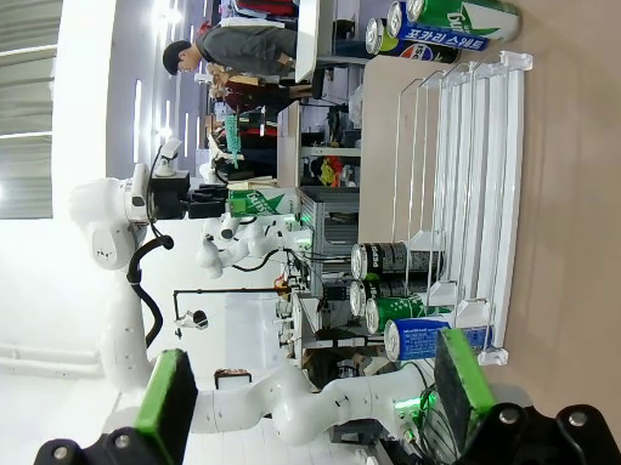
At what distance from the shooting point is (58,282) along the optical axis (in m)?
3.939

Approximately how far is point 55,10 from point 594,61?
484.3 centimetres

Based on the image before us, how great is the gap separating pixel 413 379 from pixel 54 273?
13.182ft

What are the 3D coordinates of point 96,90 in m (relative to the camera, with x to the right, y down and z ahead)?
(-2.082, -1.366, 3.787)

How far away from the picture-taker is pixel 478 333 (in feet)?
1.705

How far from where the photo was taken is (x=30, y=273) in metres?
3.867

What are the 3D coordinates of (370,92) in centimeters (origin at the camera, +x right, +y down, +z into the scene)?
(14.7, -35.2, 106.7)

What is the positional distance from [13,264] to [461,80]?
462.2 centimetres

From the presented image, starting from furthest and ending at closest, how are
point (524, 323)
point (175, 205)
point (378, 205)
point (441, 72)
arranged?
point (378, 205)
point (175, 205)
point (441, 72)
point (524, 323)

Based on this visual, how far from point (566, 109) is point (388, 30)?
0.276 metres

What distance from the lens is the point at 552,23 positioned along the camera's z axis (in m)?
0.392

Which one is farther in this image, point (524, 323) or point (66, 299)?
point (66, 299)

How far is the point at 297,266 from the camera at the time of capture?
9.987ft

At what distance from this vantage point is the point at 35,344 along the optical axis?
3929mm

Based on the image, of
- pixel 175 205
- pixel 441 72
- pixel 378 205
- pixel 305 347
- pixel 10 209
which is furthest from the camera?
pixel 10 209

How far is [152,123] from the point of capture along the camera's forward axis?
17.072 feet

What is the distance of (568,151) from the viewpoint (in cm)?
39.1

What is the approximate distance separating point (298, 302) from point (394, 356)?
2.410 m

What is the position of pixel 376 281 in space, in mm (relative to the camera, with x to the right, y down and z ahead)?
(97, 73, 650)

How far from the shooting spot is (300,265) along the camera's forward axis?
301.1 cm

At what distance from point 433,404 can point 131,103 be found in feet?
14.900

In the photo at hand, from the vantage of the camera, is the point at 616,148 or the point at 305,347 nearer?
the point at 616,148

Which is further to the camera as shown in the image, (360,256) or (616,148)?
(360,256)
